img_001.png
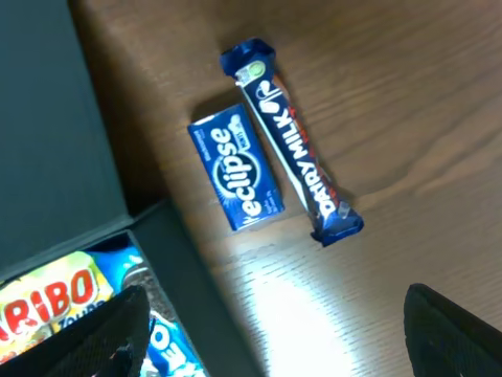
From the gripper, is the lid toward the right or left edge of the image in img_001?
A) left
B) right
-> A) left
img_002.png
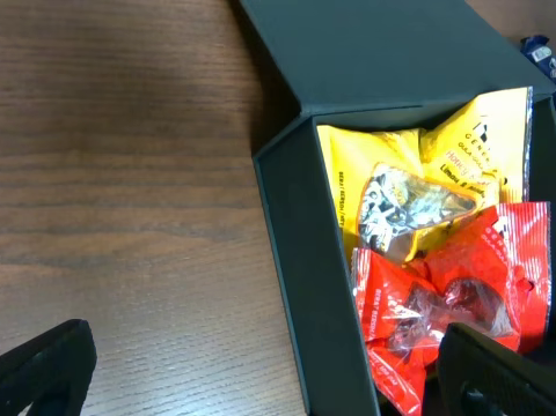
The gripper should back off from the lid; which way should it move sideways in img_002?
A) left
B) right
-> A) left
